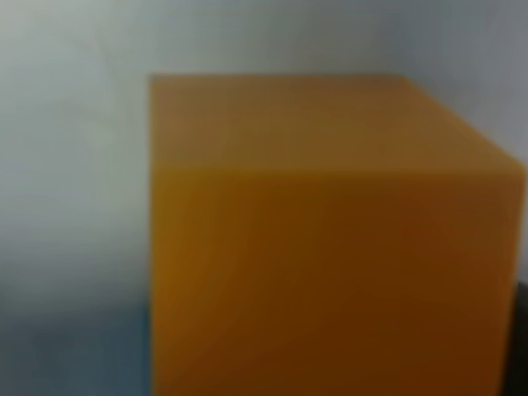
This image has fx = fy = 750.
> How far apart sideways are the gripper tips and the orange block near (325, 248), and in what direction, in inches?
right by 0.6
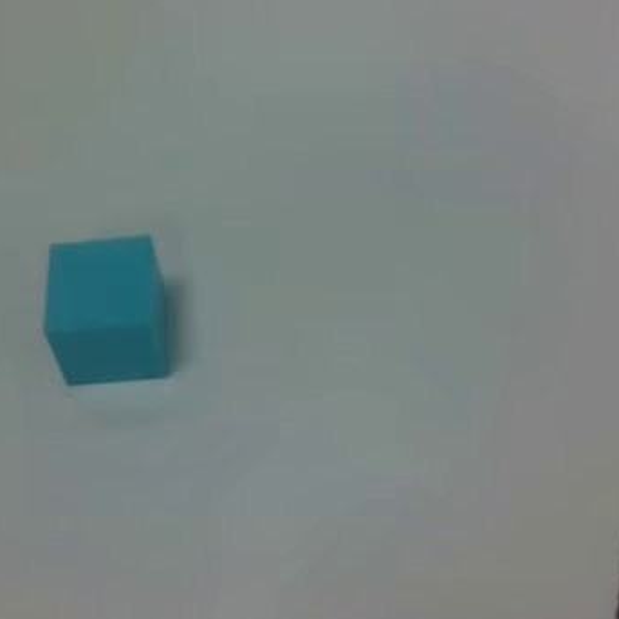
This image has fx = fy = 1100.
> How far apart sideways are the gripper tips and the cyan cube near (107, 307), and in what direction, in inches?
left by 0.6
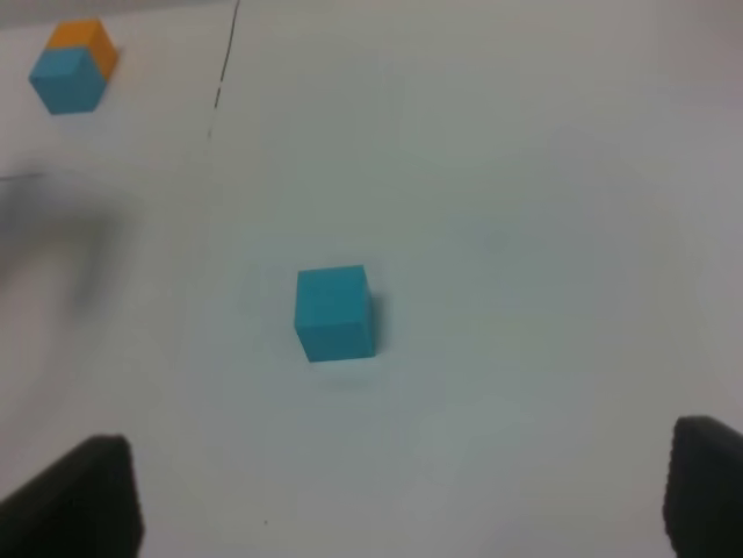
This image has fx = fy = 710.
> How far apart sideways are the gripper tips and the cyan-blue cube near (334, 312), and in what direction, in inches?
left by 0.6
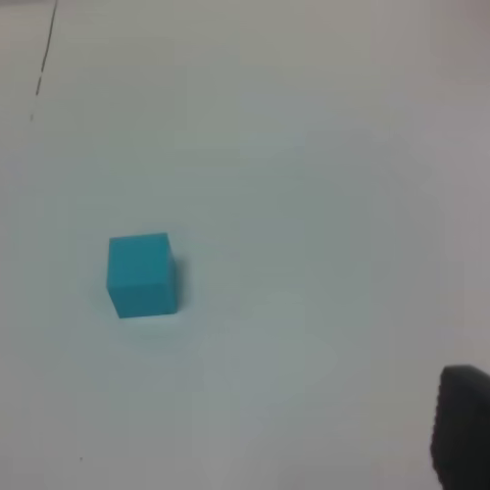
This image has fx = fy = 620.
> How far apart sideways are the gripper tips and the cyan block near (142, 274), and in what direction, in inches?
left by 0.6
